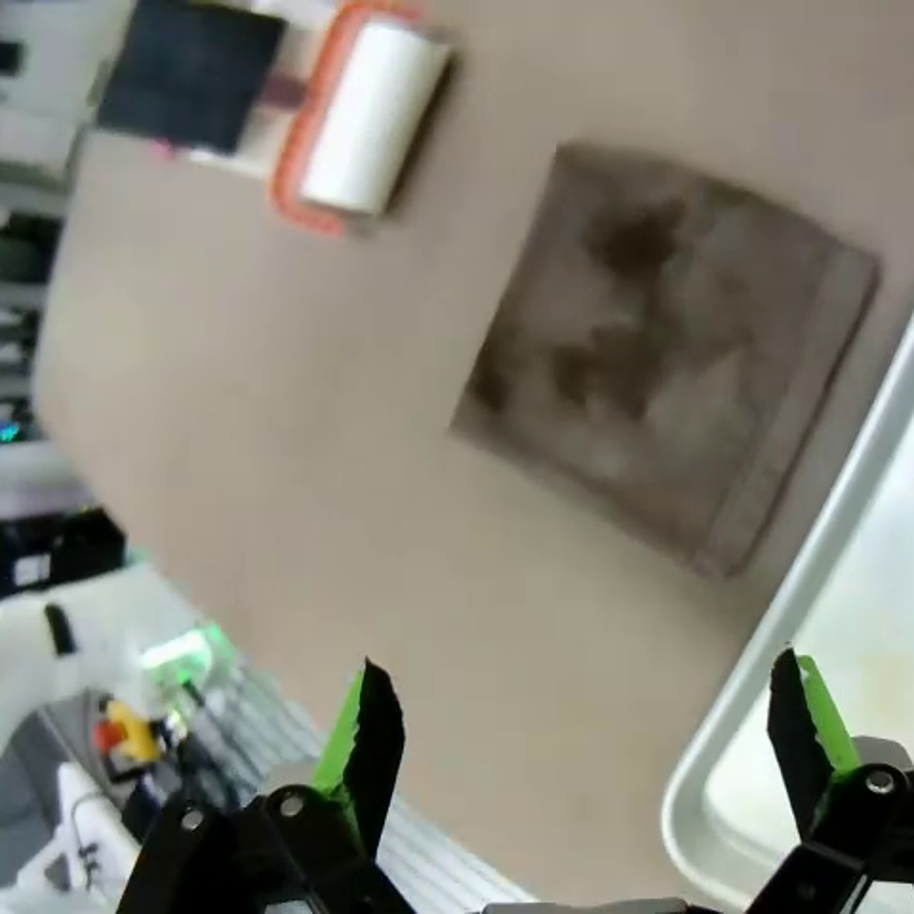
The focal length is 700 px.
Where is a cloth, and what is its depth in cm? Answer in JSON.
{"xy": [661, 381], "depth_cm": 31.1}
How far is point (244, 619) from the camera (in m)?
0.47
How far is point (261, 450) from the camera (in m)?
0.45
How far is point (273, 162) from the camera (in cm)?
33.9
